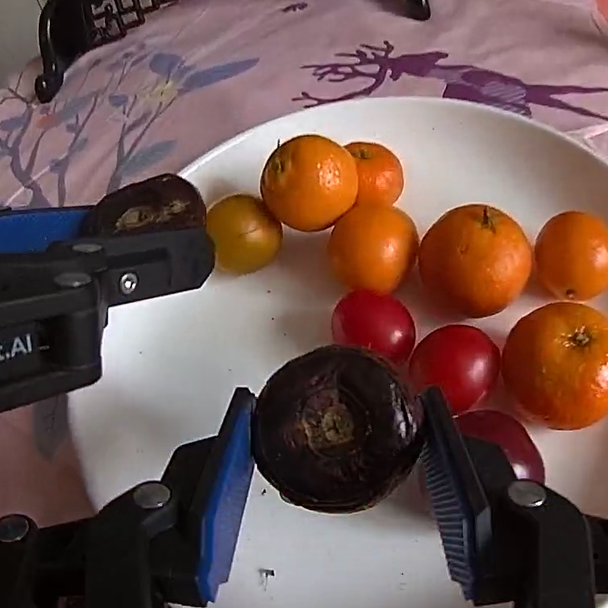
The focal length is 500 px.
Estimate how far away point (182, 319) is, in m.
0.21
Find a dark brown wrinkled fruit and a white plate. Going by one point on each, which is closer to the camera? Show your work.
Dark brown wrinkled fruit: at (337, 417), depth ~ 10.2 cm
White plate: at (350, 598), depth ~ 13.6 cm
Depths: 10.2 < 13.6
Answer: dark brown wrinkled fruit
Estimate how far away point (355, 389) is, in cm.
10.4
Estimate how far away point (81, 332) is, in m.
0.08
